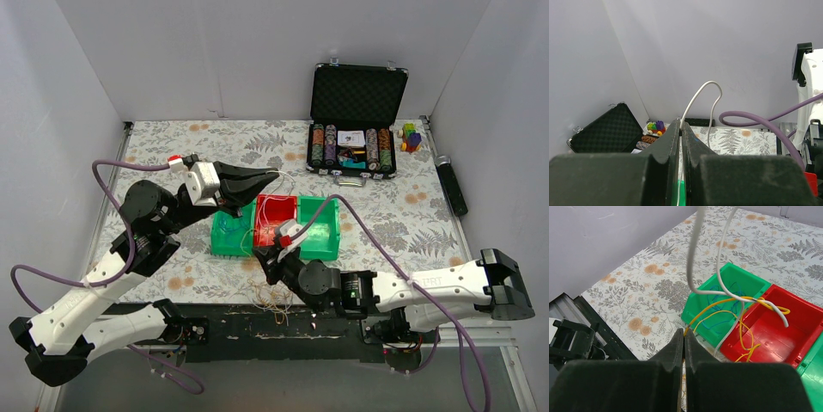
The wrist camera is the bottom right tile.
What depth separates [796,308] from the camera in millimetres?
342

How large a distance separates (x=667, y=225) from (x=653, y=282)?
0.364 meters

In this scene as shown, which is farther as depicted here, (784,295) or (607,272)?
(607,272)

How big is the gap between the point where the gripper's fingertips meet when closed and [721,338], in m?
0.209

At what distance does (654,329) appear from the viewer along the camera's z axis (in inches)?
17.29

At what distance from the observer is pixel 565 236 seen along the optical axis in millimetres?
501

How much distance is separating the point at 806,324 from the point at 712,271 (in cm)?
29.0

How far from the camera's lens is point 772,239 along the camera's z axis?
1.853ft

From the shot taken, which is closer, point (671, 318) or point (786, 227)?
point (671, 318)

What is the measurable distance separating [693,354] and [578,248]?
2.031 ft

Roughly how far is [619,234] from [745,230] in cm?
46.4

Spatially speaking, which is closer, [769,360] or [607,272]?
[769,360]

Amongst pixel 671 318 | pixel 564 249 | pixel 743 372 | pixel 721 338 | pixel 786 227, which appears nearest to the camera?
pixel 743 372

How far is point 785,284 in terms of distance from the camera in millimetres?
454

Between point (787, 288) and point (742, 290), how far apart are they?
12.6cm

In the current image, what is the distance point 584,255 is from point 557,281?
120 millimetres

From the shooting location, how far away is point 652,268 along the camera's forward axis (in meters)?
0.583

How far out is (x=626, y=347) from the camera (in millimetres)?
425

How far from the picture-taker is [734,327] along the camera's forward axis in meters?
0.320

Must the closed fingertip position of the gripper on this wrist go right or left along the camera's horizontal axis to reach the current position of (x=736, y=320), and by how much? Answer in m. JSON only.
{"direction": "right", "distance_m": 0.095}

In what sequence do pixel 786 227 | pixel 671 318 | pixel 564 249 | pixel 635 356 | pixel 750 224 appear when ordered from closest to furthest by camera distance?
1. pixel 635 356
2. pixel 671 318
3. pixel 564 249
4. pixel 786 227
5. pixel 750 224

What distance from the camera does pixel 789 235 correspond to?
0.565m

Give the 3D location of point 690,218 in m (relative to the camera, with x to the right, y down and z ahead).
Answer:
(0.021, -0.404, 0.733)

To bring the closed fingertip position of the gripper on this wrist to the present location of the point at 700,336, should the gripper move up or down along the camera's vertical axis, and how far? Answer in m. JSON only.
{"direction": "down", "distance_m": 0.042}

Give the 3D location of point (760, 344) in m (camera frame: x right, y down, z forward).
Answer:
(0.164, 0.075, 0.369)

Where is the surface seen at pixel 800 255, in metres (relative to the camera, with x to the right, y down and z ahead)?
(0.347, -0.165, 0.502)

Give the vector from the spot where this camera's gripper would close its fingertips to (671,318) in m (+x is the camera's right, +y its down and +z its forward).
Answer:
(-0.038, 0.002, 0.301)
